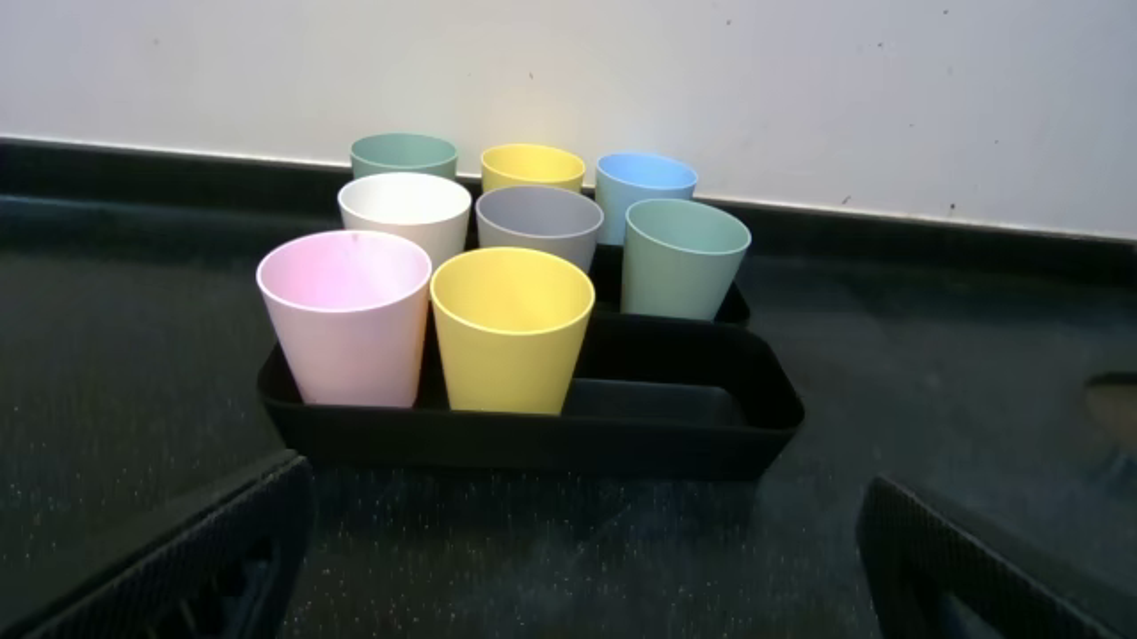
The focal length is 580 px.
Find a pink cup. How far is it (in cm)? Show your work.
Location: (341, 277)
Endpoints: (343, 231), (343, 403)
Apparent size = 403 - 231 = 172 px
True size ≈ 9.0 cm
Depth = focal length × true size / apparent size = 580 × 9.0 / 172 = 30.3 cm
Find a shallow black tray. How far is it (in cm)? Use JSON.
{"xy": [629, 426], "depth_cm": 27.6}
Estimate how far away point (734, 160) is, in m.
0.496
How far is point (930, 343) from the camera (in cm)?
47.6
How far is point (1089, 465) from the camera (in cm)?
35.6
